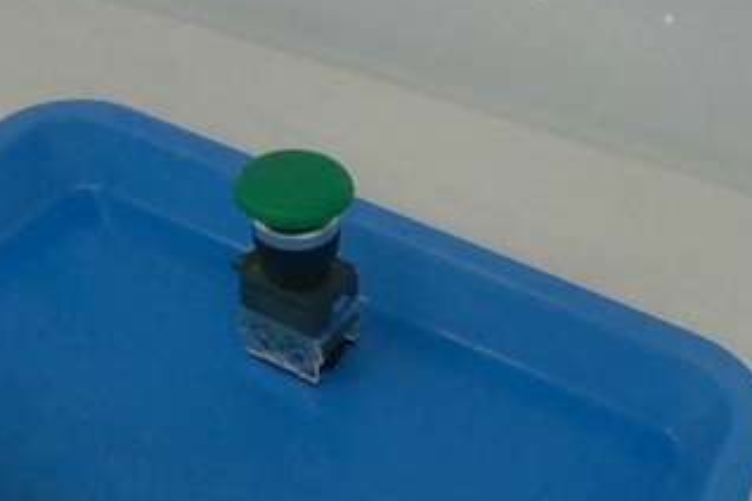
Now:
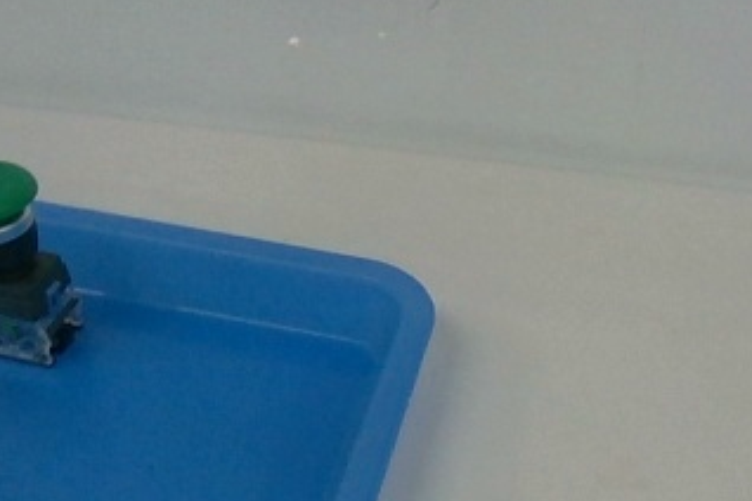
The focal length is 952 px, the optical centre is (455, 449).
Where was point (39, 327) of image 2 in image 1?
[315, 343]
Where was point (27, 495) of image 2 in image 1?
out of view
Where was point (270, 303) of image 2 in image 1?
[570, 360]
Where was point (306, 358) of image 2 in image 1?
[599, 433]
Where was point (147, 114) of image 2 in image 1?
[448, 92]
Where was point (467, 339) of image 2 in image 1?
out of view
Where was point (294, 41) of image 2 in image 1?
[632, 40]
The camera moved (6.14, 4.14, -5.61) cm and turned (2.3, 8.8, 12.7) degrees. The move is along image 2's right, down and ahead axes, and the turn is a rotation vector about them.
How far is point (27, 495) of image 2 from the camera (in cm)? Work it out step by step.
In image 1: out of view, so can't triangulate
Depth by eye ≈ 34.2 cm
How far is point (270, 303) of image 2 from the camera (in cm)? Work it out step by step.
In image 1: (570, 360)
Lens distortion: small
With the camera's turn undone = (570, 360) rotated by (-2.3, -8.8, -12.7) degrees = (406, 392)
Disparity in x = 406 − 270 = 136 px
Pixels from centre = 406 − 455 = -49 px
Depth = (focal length × move right − pixels from centre × move ahead) ÷ disparity = (952 × 6.14 − (-49) × (-5.61)) ÷ 136 = (5845.28 − 274.89) ÷ 136 = 5570.39 ÷ 136 = 41.0 cm
